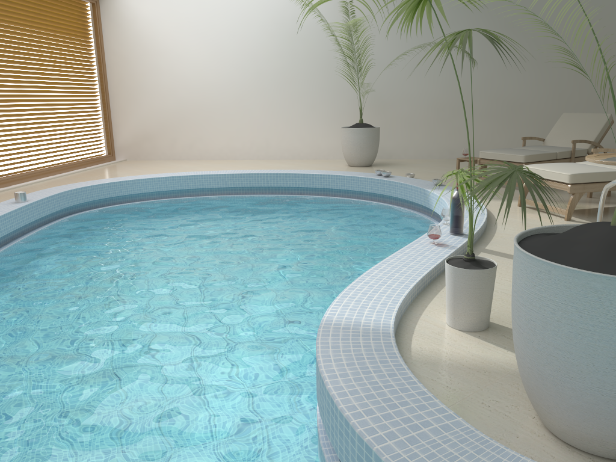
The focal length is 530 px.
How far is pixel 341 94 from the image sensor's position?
31.9 feet

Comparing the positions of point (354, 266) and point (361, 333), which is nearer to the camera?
point (361, 333)

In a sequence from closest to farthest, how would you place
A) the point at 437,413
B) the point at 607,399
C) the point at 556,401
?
the point at 607,399, the point at 556,401, the point at 437,413

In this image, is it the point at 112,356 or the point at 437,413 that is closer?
the point at 437,413

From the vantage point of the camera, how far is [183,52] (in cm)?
990

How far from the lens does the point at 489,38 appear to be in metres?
2.14

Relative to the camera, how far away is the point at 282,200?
752cm

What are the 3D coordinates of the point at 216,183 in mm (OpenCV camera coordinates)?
(-1339, -694, 7840)

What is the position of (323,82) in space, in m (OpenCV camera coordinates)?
(0.28, -2.71, 9.71)

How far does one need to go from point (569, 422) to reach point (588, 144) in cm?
626

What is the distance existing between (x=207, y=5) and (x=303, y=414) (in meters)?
8.91

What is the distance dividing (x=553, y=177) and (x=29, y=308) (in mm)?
4546

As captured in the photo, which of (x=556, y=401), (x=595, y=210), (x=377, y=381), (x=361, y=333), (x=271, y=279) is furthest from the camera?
(x=595, y=210)

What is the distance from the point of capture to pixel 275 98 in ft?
32.5

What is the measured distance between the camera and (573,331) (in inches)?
60.8

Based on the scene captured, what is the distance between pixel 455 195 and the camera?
4054 millimetres

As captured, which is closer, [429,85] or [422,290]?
[422,290]

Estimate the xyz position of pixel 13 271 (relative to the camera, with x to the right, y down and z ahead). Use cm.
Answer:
(-251, 34, 454)

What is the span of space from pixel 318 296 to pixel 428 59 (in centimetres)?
689

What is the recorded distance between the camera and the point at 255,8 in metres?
9.55

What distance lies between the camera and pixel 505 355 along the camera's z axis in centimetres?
237

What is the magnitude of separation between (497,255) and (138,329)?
252 cm

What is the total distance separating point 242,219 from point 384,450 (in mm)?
4870
